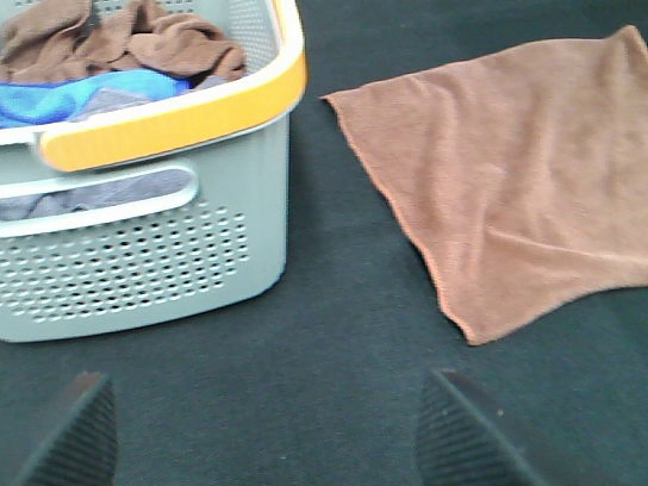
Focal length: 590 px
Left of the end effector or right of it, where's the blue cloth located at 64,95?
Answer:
Should be left.
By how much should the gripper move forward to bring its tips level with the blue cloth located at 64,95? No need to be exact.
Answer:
The blue cloth located at 64,95: 16 inches.
